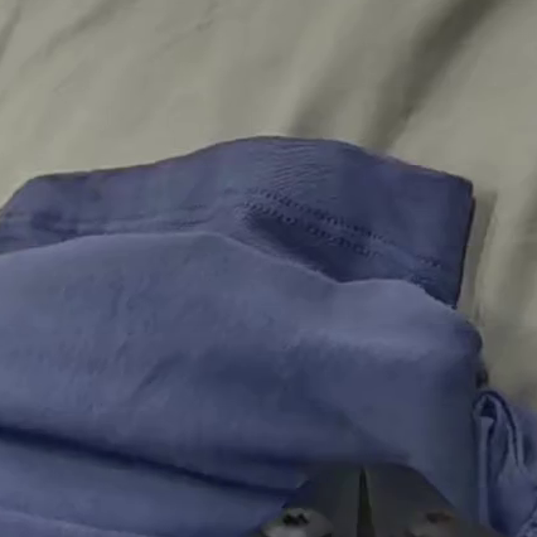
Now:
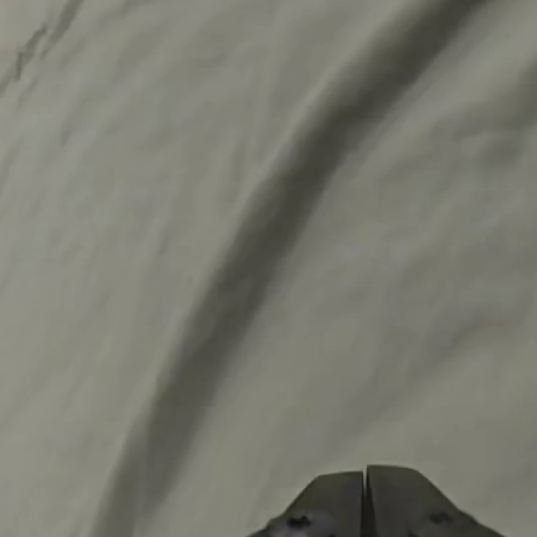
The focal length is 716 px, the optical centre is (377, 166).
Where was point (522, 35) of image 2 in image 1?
[525, 78]
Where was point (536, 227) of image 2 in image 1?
out of view
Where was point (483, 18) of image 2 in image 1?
[470, 54]
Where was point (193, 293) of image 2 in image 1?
hidden
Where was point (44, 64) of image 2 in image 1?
out of view
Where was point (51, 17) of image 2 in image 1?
out of view
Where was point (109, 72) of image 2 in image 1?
[31, 129]
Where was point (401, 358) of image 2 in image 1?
out of view
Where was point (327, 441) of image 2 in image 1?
out of view
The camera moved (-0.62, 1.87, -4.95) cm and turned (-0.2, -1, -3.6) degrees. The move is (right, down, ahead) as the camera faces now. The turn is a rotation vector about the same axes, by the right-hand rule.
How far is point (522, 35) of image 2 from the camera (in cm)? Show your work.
Match in image 1: (525, 78)
Lens distortion: small
With the camera's turn undone = (525, 78) rotated by (0.2, 1, 3.6) degrees = (543, 85)
Parallax in y = 85 - 35 = 50 px
Pixels from centre = 85 - 166 = -81 px
Depth = (focal length * move down - pixels from centre * move ahead) / parallax = (716 * 1.87 - (-81) * (-4.95)) / 50 = (1338.92 - 400.95) / 50 = 937.97 / 50 = 18.8 cm
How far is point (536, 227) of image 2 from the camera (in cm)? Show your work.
Match in image 1: out of view, so can't triangulate
Estimated depth ~ 15.6 cm
